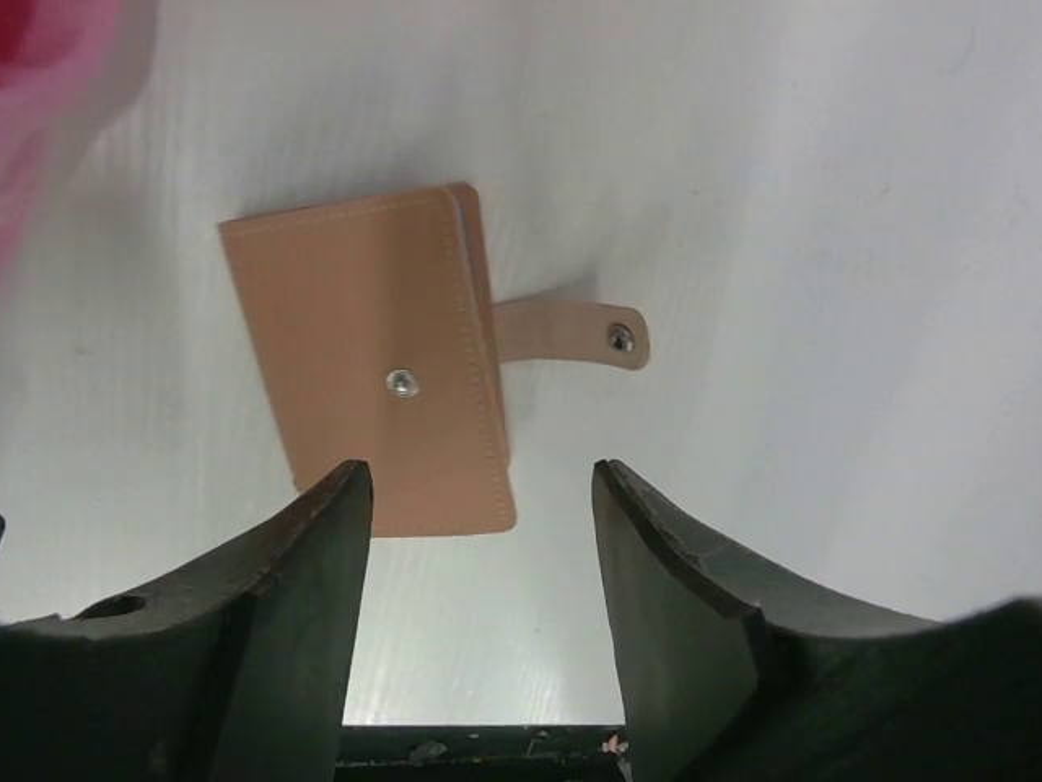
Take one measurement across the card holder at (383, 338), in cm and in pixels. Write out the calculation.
Real size ~ 12.0 cm
Opposite edges: (267, 392), (647, 329)
Size in pixels = sqrt((647 - 267)**2 + (392 - 329)**2) = 385 px
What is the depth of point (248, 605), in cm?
7.5
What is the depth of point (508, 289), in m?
0.242
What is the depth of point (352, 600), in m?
0.126
